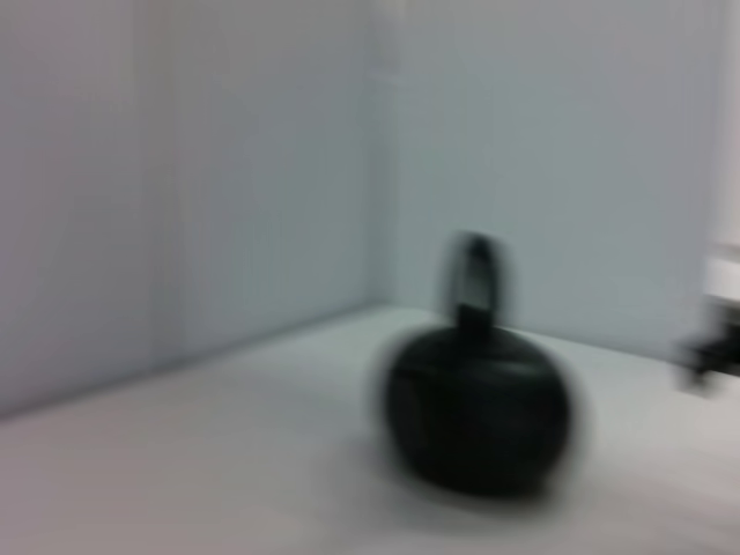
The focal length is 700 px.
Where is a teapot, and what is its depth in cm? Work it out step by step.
Location: (476, 407)
Edges: (416, 337), (569, 423)
Span in pixels = sqrt((569 - 416)^2 + (423 - 337)^2) = 176 px
Actual span ≈ 10.5 cm
Depth = focal length * actual span / span in pixels = 700 * 10.5 / 176 = 41.8 cm
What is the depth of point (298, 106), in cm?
74.1
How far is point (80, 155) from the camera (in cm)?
51.1
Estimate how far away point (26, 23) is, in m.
0.461
